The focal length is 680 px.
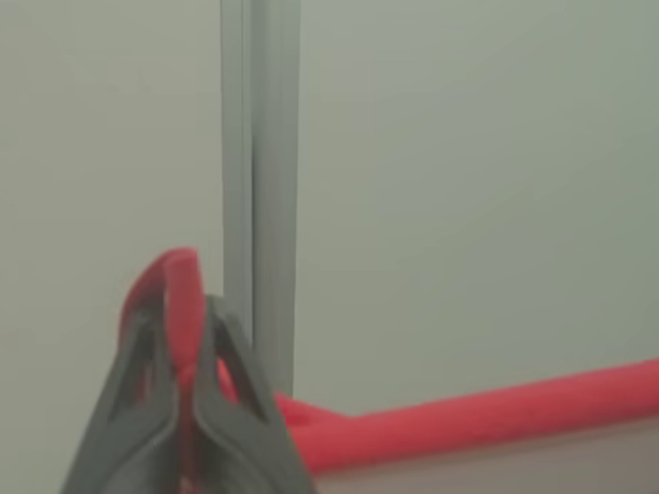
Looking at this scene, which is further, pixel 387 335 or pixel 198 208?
pixel 387 335

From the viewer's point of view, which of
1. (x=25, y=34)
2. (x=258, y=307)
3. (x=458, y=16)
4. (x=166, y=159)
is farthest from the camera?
(x=458, y=16)

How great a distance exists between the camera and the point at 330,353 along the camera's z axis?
651 millimetres

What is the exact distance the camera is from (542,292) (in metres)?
0.82

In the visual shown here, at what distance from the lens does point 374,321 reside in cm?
67.7

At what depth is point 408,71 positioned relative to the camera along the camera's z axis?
0.65 metres

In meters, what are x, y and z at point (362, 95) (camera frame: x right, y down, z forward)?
(0.026, -0.134, 0.624)

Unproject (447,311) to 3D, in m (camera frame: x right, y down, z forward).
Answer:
(0.117, 0.067, 0.733)

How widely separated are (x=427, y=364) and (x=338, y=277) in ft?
0.51

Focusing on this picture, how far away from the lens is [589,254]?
2.831ft

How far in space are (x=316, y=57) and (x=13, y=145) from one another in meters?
0.27

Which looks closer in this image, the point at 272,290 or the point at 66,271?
the point at 66,271

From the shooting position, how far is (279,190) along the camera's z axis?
59.7 cm

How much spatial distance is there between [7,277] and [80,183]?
8.5 centimetres

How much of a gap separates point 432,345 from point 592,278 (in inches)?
10.14

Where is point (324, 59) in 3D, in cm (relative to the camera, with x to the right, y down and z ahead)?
(-0.6, -15.9, 59.2)

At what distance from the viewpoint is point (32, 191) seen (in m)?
0.46

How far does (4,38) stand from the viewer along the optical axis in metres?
0.43

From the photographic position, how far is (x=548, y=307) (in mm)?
831

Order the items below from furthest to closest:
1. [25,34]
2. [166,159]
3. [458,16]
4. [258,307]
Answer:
1. [458,16]
2. [258,307]
3. [166,159]
4. [25,34]

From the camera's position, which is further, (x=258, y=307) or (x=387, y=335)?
(x=387, y=335)

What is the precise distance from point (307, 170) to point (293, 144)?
2.9 centimetres

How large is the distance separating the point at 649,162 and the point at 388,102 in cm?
42.3
